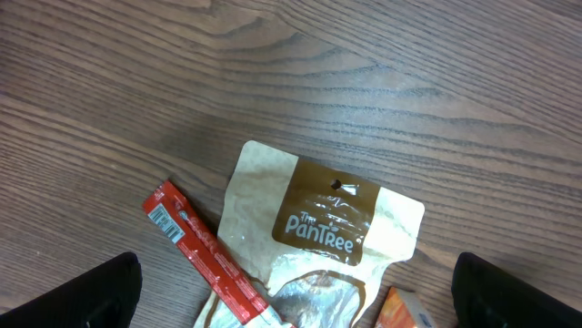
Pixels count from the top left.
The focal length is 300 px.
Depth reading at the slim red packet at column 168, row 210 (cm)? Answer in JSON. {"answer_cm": 23.2}
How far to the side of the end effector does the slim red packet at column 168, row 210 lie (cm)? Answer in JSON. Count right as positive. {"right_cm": -9.7}
